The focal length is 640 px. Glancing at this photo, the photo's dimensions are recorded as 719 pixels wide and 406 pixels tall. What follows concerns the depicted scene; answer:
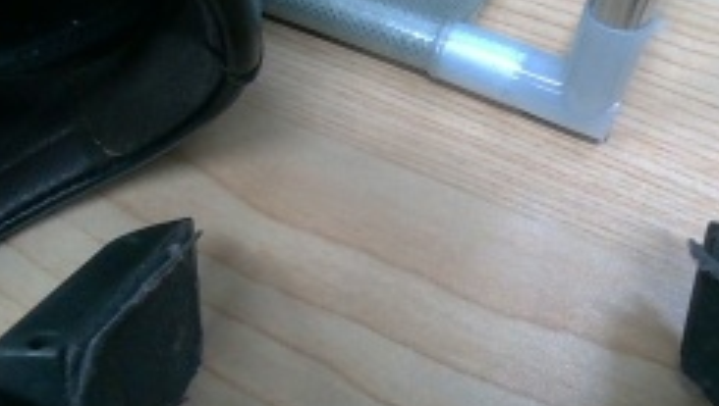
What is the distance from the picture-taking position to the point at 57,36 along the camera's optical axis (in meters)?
0.109

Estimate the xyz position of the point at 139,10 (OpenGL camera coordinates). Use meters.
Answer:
(-0.038, 0.033, -0.114)

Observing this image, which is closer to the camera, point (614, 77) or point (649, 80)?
point (614, 77)

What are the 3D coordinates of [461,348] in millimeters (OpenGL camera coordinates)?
(17, -24, -103)

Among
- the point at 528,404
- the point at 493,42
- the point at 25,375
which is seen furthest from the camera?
the point at 493,42

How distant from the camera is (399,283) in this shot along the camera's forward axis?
109mm

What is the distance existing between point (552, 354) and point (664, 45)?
0.243 feet

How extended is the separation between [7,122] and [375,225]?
0.223 feet

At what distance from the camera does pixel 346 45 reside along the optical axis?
0.137 metres

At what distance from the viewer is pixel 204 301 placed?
108 millimetres

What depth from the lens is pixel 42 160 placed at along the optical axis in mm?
117

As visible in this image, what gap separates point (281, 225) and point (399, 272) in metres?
0.023

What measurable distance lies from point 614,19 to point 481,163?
1.35 inches

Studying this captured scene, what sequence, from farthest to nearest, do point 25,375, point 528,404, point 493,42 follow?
point 493,42
point 528,404
point 25,375

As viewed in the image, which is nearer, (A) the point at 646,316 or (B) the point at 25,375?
(B) the point at 25,375

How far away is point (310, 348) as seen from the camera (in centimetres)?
10.4

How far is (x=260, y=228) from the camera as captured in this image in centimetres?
11.5

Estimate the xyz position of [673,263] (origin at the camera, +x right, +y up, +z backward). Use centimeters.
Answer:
(5.5, -1.1, -10.9)

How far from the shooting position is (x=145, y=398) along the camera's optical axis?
0.074m

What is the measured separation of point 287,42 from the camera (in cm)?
13.7

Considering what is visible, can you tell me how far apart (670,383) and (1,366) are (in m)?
0.092

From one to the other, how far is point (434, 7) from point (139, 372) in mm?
93

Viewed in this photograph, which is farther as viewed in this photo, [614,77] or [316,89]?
[316,89]
